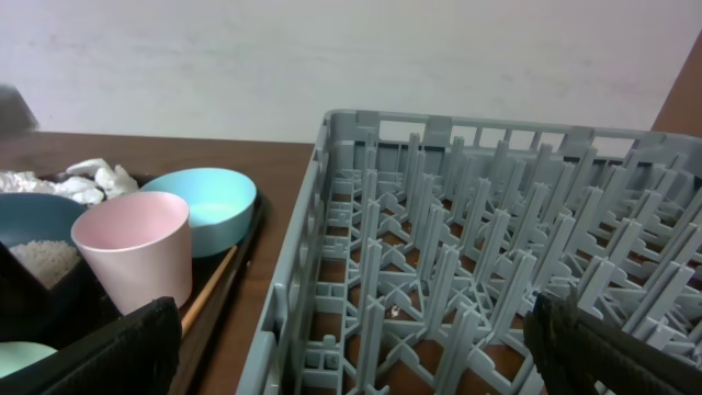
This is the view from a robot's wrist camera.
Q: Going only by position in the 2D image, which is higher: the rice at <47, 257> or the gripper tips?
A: The rice at <47, 257>
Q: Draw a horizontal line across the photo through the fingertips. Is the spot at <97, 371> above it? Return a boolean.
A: False
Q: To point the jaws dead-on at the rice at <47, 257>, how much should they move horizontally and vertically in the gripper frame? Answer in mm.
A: left 280 / down 117
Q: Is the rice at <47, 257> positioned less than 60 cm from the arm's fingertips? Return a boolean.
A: True
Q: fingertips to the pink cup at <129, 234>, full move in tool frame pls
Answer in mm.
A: left 179 / down 77 / forward 176
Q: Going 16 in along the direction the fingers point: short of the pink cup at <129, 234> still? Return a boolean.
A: False
